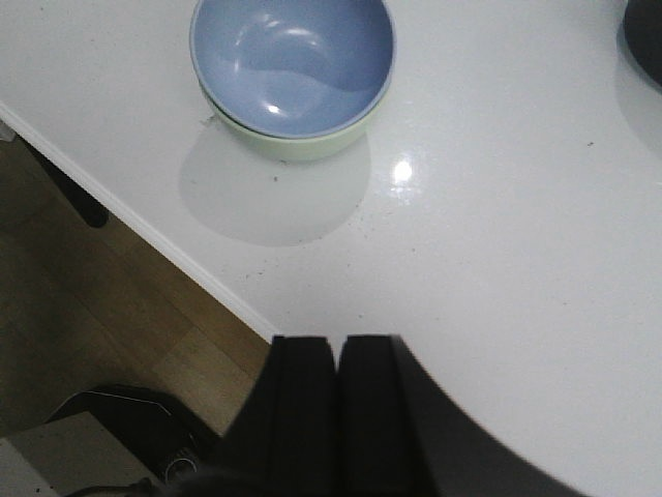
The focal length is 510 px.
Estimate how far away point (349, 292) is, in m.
0.342
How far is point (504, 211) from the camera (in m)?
0.370
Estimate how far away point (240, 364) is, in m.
1.106
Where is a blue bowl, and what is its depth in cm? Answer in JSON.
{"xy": [293, 67], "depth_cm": 39.1}
